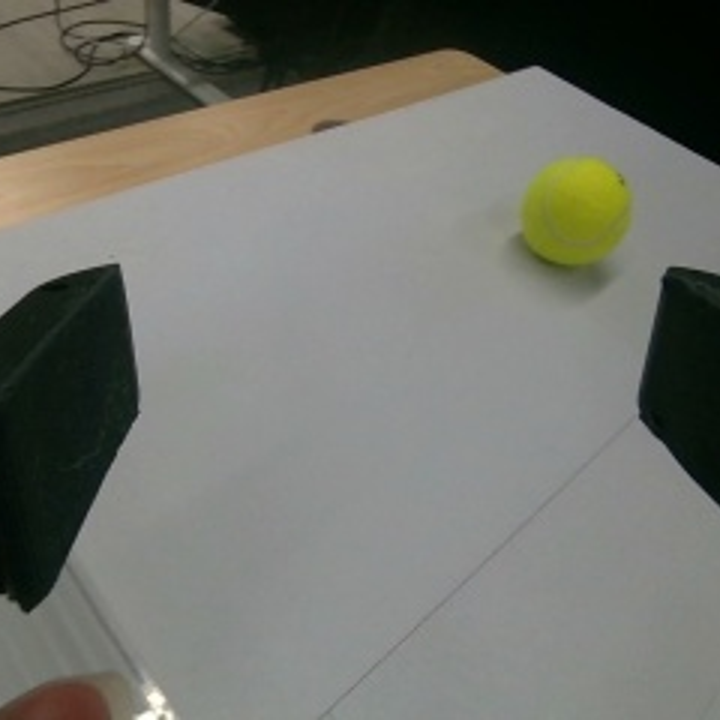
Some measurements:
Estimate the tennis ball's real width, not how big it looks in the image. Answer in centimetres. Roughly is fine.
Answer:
6 cm.
